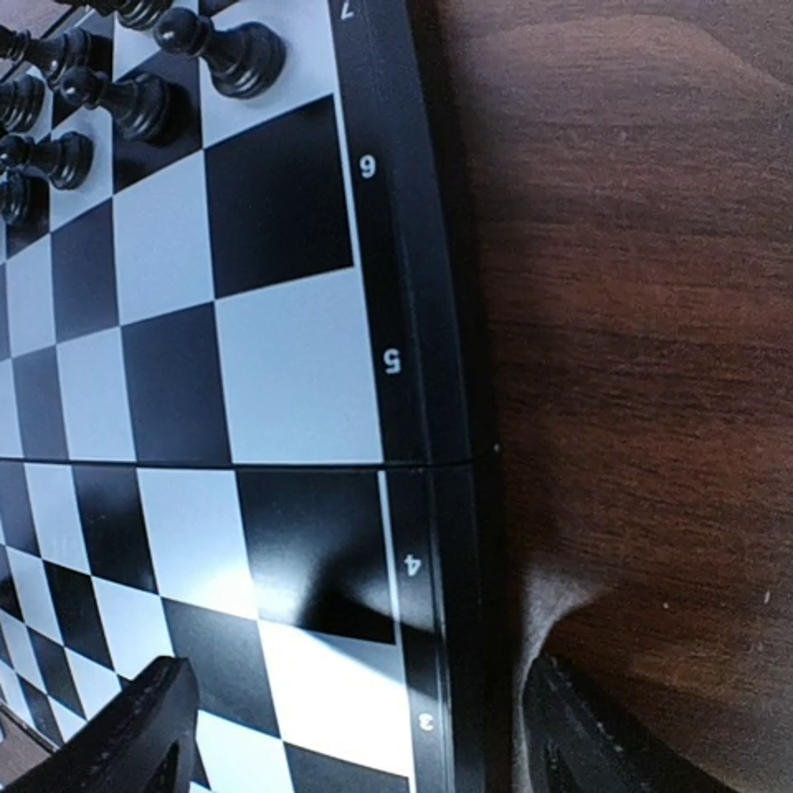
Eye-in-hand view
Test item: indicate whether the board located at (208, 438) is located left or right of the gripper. left
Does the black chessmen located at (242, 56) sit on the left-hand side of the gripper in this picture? yes
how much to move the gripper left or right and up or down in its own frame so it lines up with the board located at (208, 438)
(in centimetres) left: 3.0 cm and up: 3.5 cm
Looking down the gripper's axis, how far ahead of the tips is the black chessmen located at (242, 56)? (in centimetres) around 4.2 cm
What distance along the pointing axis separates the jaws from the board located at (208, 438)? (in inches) around 1.3 in
